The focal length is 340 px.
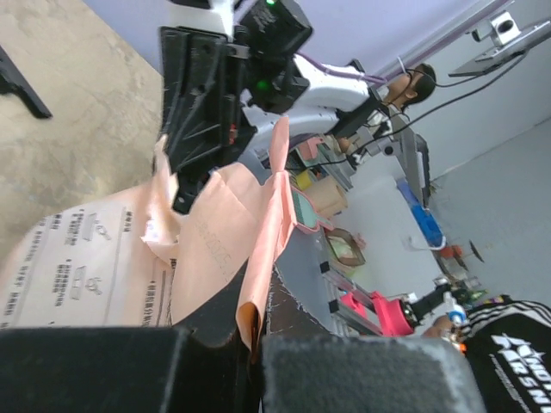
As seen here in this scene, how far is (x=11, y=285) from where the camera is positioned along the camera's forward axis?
20.7cm

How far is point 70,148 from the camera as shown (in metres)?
0.414

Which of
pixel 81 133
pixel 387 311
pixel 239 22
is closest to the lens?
pixel 239 22

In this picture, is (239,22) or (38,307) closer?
(38,307)

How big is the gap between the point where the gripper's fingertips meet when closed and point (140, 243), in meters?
0.127

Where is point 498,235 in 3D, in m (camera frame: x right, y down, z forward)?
(1.643, 0.197, 2.506)

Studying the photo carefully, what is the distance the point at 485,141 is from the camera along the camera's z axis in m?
2.799

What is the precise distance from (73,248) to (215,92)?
17.3 centimetres

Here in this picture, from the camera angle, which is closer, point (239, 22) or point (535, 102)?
point (239, 22)

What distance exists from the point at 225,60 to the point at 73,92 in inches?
11.81

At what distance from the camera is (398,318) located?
981 mm

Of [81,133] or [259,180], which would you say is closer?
[81,133]

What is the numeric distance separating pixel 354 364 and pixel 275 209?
0.099m

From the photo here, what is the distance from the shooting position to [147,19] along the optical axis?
2.169 feet

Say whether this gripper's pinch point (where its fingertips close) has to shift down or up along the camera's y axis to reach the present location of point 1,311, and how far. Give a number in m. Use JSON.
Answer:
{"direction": "down", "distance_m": 0.036}

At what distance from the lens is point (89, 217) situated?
251 millimetres

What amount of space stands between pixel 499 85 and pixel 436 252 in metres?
1.304

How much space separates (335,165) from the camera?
1480 millimetres

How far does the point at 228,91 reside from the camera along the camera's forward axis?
1.042 feet

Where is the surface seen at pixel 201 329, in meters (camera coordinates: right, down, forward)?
(-0.018, 0.026, 0.073)

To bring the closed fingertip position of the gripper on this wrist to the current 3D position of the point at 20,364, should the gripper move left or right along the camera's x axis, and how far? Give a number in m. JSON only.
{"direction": "left", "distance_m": 0.016}

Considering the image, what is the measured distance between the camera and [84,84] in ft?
1.624

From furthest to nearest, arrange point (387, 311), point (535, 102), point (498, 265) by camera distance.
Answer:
point (535, 102) > point (498, 265) > point (387, 311)

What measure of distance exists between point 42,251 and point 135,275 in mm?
69

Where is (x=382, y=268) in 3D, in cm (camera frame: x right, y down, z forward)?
(80.8, 46.7, 266.3)

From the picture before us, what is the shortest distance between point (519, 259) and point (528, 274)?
0.121 meters

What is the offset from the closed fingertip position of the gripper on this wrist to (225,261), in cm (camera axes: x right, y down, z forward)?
(-1.9, 0.1, 1.8)
